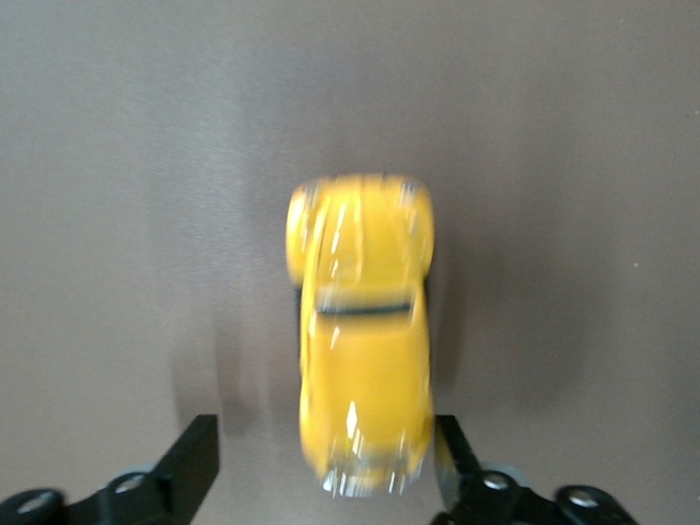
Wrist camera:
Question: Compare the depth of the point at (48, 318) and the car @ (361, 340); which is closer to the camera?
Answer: car @ (361, 340)

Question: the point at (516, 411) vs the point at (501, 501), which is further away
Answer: point at (516, 411)

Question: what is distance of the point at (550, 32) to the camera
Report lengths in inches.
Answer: 5.5

